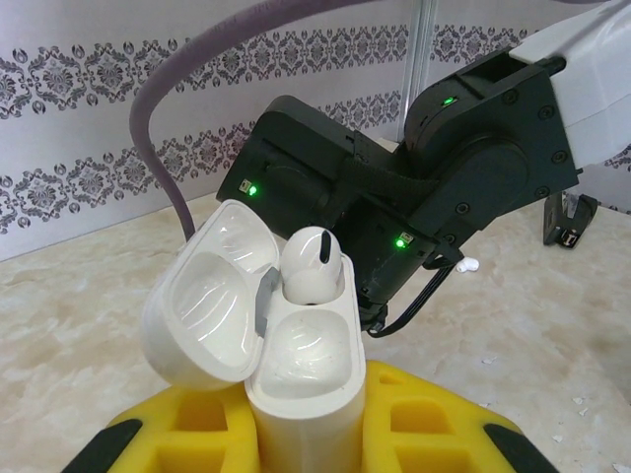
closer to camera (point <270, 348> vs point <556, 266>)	point <270, 348>
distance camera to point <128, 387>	33.3 centimeters
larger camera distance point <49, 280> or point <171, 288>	point <49, 280>
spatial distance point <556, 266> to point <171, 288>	53.6 centimeters
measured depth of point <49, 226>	51.3 centimeters
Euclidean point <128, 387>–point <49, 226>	30.0 centimeters
